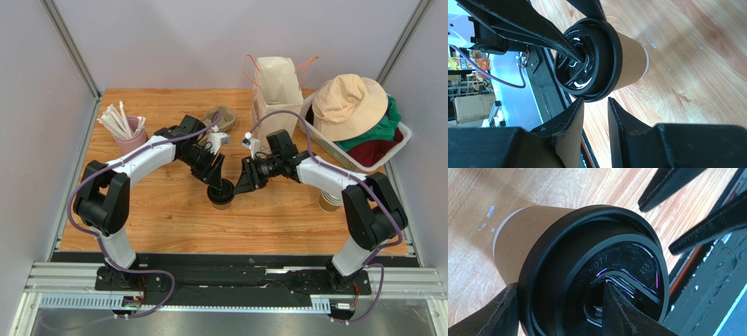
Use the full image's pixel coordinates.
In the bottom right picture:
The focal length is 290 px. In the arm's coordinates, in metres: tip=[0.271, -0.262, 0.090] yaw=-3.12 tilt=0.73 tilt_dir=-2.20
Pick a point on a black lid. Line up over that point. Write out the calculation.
Black lid: at (573, 261)
Where the gripper would land: (559, 294)
Gap right in the picture ≈ -0.003 m
Gap up in the picture ≈ 0.023 m
Picture right, in the arm's axes = (cos(yaw), sin(yaw)) = (cos(-3.12), sin(-3.12)) = (-1.000, -0.022)
Picture up, in the arm's axes = (-sin(yaw), cos(yaw)) = (0.022, -1.000)
Move = gap right × picture right + gap up × picture up = -0.003 × (-1.000, -0.022) + 0.023 × (0.022, -1.000) = (0.004, -0.023) m
New position = tip + move = (0.271, -0.262) + (0.004, -0.023) = (0.275, -0.285) m
Distance to move = √(0.004² + (-0.023)²) = 0.023 m
Lined up before moving (within 0.02 m)? 0.023 ≥ 0.02, so no
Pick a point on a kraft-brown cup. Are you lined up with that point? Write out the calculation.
Kraft-brown cup: at (523, 237)
Where the gripper would land: (559, 294)
Gap right in the picture ≈ -0.007 m
Gap up in the picture ≈ 0.023 m
Picture right, in the arm's axes = (cos(yaw), sin(yaw)) = (cos(-3.12), sin(-3.12)) = (-1.000, -0.022)
Picture up, in the arm's axes = (-sin(yaw), cos(yaw)) = (0.022, -1.000)
Move = gap right × picture right + gap up × picture up = -0.007 × (-1.000, -0.022) + 0.023 × (0.022, -1.000) = (0.008, -0.023) m
New position = tip + move = (0.271, -0.262) + (0.008, -0.023) = (0.279, -0.285) m
Distance to move = √(0.008² + (-0.023)²) = 0.024 m
Lined up (within 0.02 m)? 0.024 ≥ 0.02, so no
